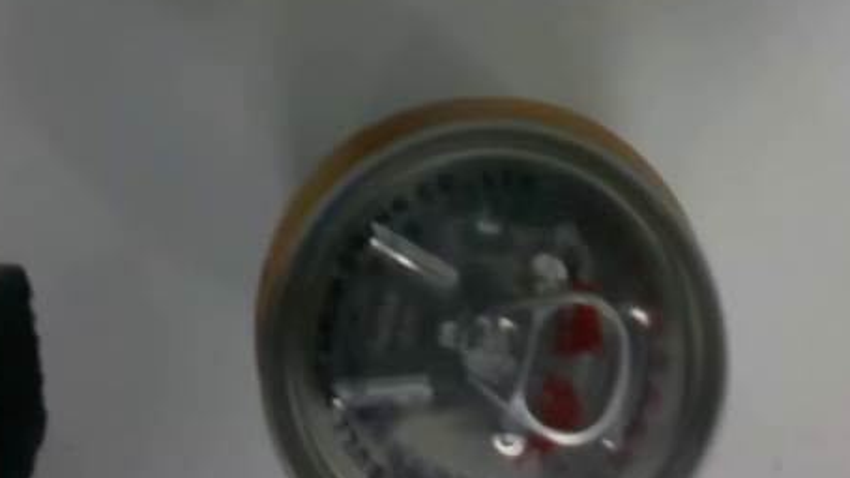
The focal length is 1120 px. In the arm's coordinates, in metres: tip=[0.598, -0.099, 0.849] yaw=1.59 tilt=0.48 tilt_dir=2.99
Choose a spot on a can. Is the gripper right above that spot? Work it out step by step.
Can: at (493, 336)
Spot straight below the gripper: (498, 329)
Error right in the image ~ -0.001 m
Error up in the image ~ -0.001 m
Image right, in the arm's axes = (cos(yaw), sin(yaw)) = (cos(1.59), sin(1.59)) = (-0.019, 1.000)
Image up, in the arm's axes = (-sin(yaw), cos(yaw)) = (-1.000, -0.019)
Move = error right * image right + error up * image up = -0.001 * (-0.019, 1.000) + (-0.001) * (-1.000, -0.019) = (0.001, -0.001) m
New position = tip + move = (0.598, -0.099) + (0.001, -0.001) = (0.599, -0.100) m
Length of the move = sqrt(0.001**2 + (-0.001)**2) = 0.001 m
Lined up (within 0.02 m)? 0.001 < 0.02, so yes
